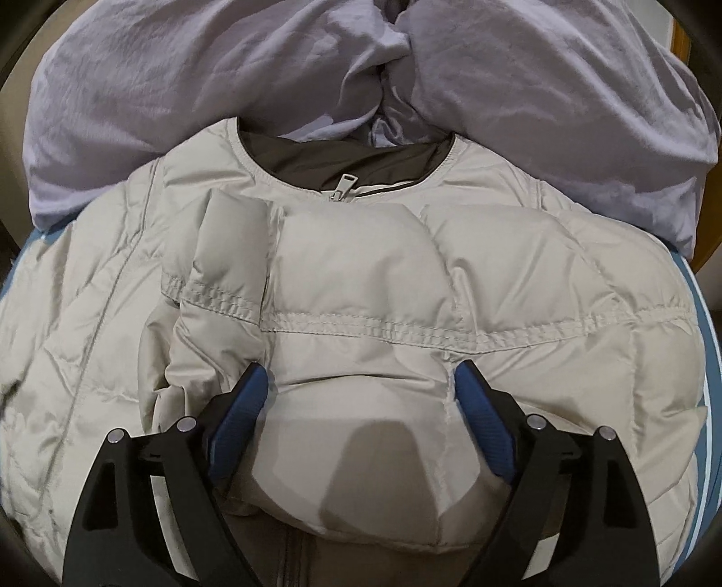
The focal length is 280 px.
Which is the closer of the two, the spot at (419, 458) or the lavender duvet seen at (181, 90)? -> The spot at (419, 458)
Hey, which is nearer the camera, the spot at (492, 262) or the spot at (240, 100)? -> The spot at (492, 262)
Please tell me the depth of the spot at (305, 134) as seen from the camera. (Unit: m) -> About 0.227m
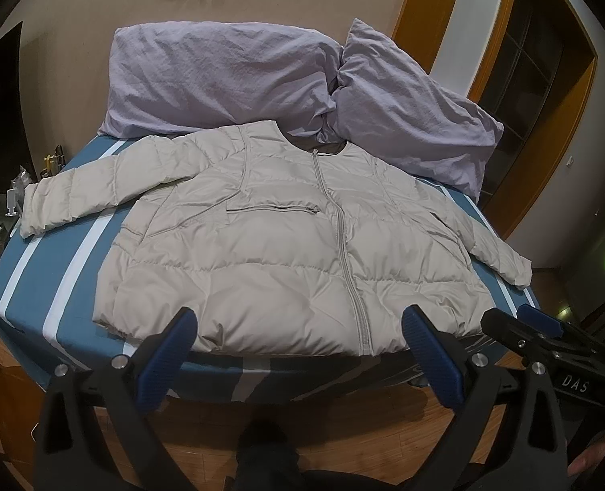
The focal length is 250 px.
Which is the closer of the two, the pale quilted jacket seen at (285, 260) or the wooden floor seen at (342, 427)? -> The pale quilted jacket
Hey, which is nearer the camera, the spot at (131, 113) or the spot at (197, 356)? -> The spot at (197, 356)
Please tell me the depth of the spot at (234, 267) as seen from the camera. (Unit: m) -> About 0.252m
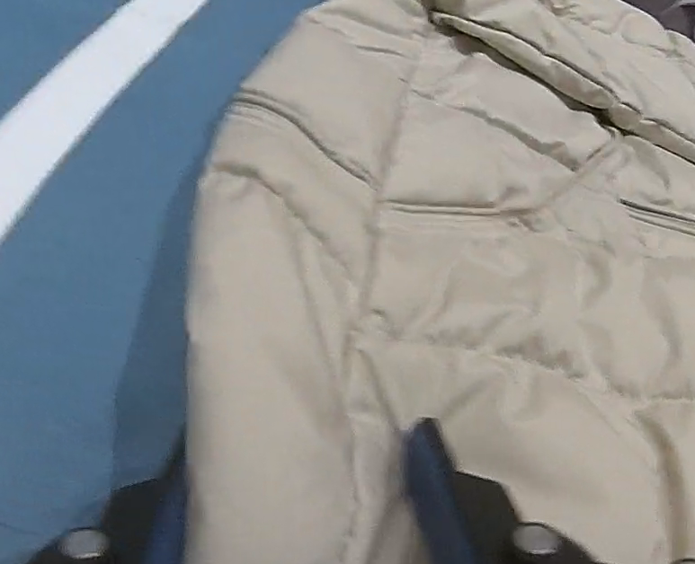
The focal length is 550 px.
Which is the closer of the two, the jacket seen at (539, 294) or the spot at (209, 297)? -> The spot at (209, 297)
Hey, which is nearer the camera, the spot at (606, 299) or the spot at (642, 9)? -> The spot at (606, 299)
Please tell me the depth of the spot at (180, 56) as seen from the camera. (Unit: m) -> About 0.201m
